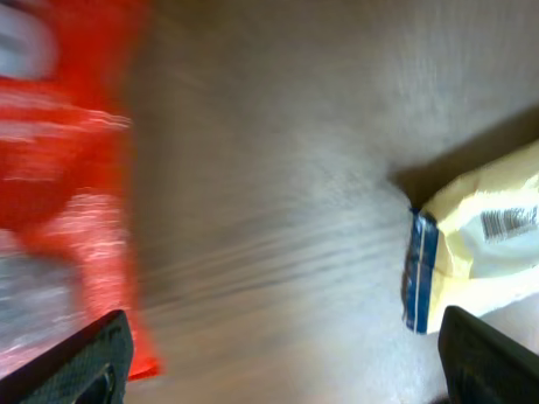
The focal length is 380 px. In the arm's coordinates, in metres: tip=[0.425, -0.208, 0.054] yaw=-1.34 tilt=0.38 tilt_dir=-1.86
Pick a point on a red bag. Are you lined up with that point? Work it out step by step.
Red bag: at (21, 127)
Spot straight below the gripper: (232, 190)
Error right in the picture ≈ -0.056 m
Error up in the picture ≈ 0.036 m
Picture right, in the arm's axes = (cos(yaw), sin(yaw)) = (cos(-1.34), sin(-1.34)) = (0.229, -0.973)
Picture up, in the arm's axes = (-sin(yaw), cos(yaw)) = (0.973, 0.229)
Move = error right × picture right + error up × picture up = -0.056 × (0.229, -0.973) + 0.036 × (0.973, 0.229) = (0.022, 0.063) m
New position = tip + move = (0.425, -0.208) + (0.022, 0.063) = (0.447, -0.145) m
Length of the move = √(0.022² + 0.063²) = 0.067 m
Lined up (within 0.02 m)? 0.067 ≥ 0.02, so no
